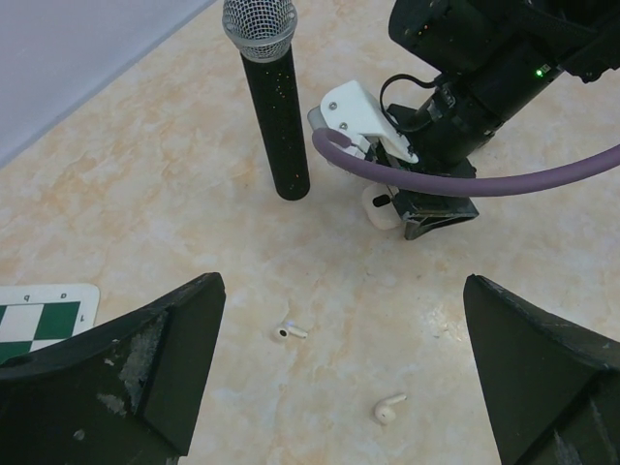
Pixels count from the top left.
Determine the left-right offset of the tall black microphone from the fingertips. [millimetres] 55 left
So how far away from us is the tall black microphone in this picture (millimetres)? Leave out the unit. 276
